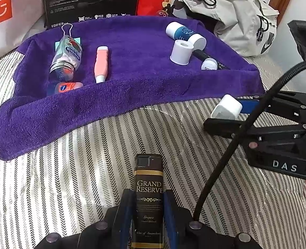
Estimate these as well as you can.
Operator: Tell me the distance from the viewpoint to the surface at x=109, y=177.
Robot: 123 mm.
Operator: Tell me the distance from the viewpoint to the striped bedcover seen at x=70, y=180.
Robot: 115 mm.
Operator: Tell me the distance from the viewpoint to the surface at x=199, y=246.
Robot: 53 mm.
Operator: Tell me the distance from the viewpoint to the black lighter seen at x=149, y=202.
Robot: 105 mm.
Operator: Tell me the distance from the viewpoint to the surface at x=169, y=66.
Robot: 227 mm.
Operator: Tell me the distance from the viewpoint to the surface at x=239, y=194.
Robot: 130 mm.
